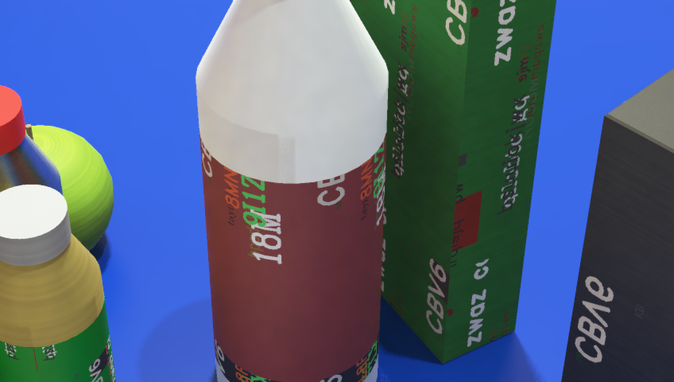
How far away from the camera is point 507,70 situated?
1.691 ft

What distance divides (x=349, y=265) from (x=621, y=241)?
104 mm

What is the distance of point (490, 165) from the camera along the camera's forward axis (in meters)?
0.542

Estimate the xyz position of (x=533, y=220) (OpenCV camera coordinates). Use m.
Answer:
(0.095, 0.014, 0.675)

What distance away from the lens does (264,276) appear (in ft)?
1.707

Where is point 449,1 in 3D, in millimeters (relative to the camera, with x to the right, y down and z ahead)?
(40, -67, 498)

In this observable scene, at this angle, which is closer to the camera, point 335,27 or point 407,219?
point 335,27

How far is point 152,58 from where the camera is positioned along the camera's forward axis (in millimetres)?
777

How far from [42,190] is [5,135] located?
2.9 centimetres

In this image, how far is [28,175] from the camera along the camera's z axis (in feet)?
1.773

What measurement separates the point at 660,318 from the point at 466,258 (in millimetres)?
107

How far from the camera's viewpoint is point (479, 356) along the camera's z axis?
0.606 m

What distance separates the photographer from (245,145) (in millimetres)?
483

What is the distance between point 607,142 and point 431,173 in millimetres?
107

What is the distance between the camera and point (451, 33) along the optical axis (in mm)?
504

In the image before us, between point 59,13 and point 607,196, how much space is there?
435mm

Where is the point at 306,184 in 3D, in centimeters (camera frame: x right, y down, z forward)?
(-1.1, -0.2, 49.0)

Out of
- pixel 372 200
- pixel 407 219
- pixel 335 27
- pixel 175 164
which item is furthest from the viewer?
pixel 175 164

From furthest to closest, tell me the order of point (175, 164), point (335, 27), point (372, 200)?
1. point (175, 164)
2. point (372, 200)
3. point (335, 27)

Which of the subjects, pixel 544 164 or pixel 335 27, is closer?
pixel 335 27

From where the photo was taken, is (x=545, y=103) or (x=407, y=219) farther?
(x=545, y=103)

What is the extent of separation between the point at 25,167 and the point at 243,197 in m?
0.096

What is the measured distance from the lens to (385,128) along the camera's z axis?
0.508m
